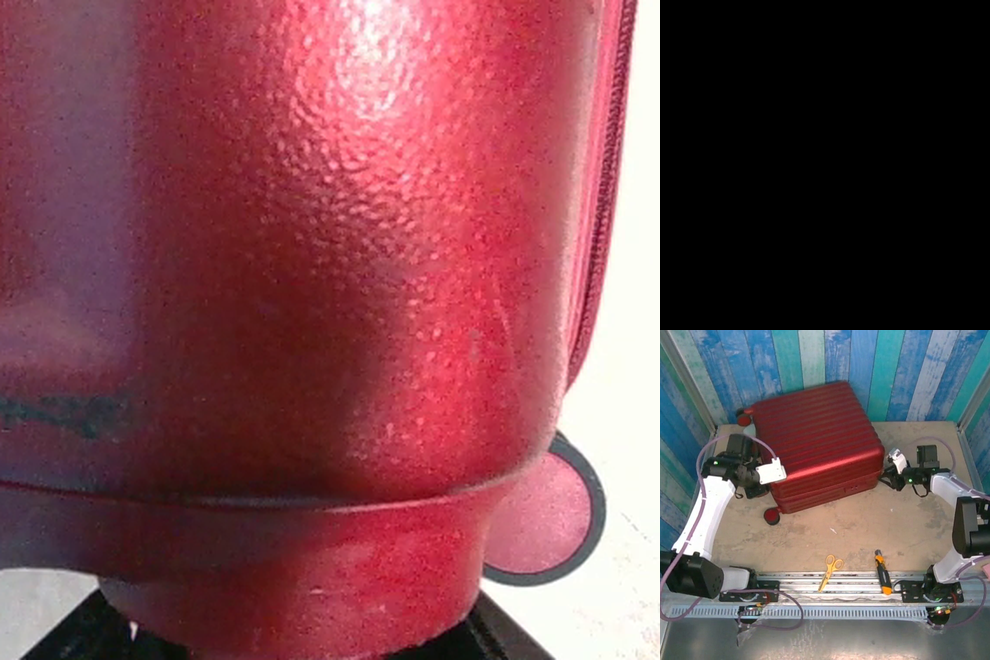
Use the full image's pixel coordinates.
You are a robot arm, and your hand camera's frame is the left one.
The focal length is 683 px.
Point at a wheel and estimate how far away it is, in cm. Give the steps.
Position in the image: (547, 514)
Edge pixels: (503, 583), (593, 470)
Span in pixels = sqrt((593 - 503)^2 + (583 - 470)^2) = 144 px
True span ≈ 6.0 cm
Depth = focal length * true span / span in pixels = 683 * 6.0 / 144 = 28.5 cm
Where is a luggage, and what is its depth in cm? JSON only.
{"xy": [244, 226], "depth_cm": 5.3}
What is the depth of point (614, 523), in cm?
26.6
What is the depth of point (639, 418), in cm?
25.8
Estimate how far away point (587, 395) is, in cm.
26.4
